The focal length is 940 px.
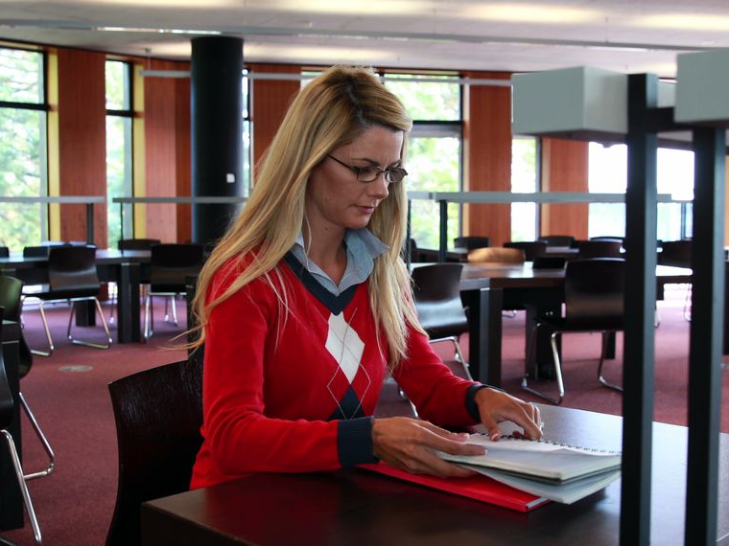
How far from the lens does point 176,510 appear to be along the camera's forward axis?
1.12 m

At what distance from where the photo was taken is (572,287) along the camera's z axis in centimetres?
507

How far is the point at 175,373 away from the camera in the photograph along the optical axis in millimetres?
1638

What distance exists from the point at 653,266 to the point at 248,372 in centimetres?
80

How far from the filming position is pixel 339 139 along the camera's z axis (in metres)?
1.53

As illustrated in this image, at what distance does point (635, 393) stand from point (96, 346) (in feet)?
21.9

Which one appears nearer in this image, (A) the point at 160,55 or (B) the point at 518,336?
(B) the point at 518,336

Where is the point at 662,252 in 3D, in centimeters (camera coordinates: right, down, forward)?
(241, -17, 765)

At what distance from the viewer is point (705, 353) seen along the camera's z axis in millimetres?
735

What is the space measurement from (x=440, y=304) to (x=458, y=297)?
0.12 meters

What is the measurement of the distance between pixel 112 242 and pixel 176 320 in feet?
10.8

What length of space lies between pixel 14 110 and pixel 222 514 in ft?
34.1

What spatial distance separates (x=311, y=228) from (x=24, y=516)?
6.98ft

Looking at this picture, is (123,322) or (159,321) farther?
(159,321)

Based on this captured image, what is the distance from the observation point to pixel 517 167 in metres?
13.9

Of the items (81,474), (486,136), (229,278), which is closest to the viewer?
(229,278)

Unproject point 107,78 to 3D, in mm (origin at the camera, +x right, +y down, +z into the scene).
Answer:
(-3137, -2387, 11381)

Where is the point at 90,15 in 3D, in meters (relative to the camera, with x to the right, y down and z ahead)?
(-2.67, -2.51, 9.06)

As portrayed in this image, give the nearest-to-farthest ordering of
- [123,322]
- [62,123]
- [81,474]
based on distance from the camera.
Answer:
[81,474] < [123,322] < [62,123]

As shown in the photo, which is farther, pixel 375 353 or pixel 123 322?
pixel 123 322

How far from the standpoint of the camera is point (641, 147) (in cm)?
76

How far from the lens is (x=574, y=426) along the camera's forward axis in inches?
61.0

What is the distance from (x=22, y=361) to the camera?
3740 mm
